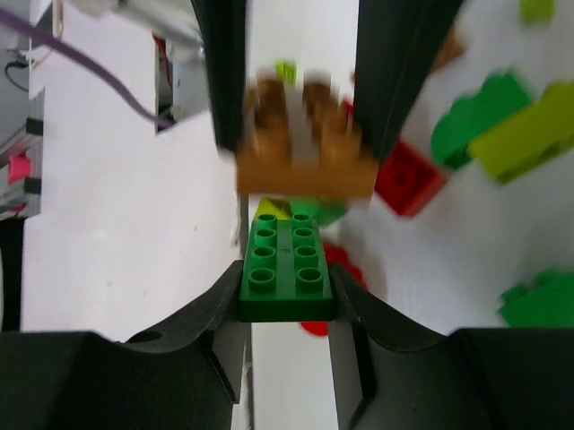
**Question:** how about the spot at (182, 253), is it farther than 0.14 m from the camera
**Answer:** yes

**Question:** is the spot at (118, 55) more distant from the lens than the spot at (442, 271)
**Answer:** yes

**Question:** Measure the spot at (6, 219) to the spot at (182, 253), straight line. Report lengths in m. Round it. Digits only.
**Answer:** 0.74

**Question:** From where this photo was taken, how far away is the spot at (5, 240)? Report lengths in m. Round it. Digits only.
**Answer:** 0.77

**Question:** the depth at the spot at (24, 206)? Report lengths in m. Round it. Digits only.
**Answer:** 0.70

